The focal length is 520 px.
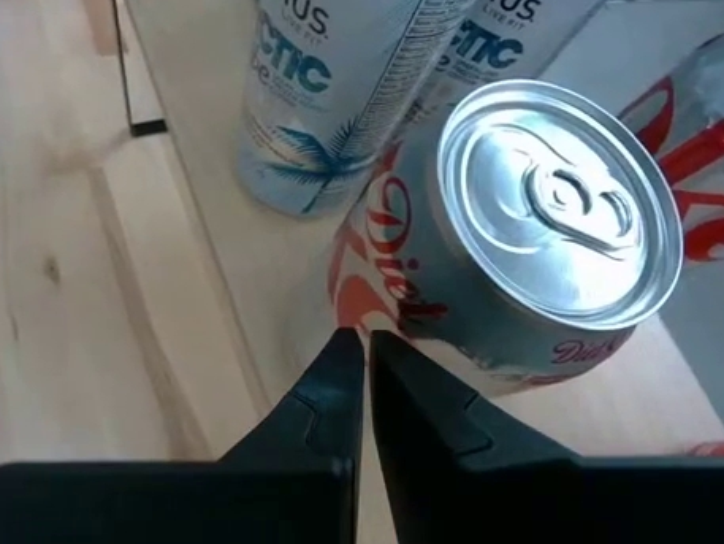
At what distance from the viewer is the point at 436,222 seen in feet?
0.320

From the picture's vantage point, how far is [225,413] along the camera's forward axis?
318mm

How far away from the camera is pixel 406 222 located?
10.3 centimetres

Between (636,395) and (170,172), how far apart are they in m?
0.317

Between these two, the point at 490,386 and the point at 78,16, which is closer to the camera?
the point at 490,386

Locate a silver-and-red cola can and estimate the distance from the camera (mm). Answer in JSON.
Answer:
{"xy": [520, 241], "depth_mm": 100}

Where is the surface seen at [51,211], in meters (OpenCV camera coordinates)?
(-0.206, -0.040, 0.327)

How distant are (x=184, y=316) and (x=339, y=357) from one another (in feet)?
0.876

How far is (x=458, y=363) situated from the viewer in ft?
0.356

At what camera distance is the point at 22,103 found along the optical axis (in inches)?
13.66

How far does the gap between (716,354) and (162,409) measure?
1766 mm

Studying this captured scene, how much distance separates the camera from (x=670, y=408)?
24.5cm

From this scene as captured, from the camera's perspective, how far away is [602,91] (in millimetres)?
1889

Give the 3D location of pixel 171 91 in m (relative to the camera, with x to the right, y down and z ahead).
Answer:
(-0.085, -0.080, 0.223)

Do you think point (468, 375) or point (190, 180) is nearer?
point (468, 375)

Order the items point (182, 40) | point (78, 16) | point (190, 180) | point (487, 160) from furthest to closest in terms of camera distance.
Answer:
point (78, 16)
point (182, 40)
point (190, 180)
point (487, 160)

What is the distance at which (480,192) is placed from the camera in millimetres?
101

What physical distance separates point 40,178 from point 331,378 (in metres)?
0.339
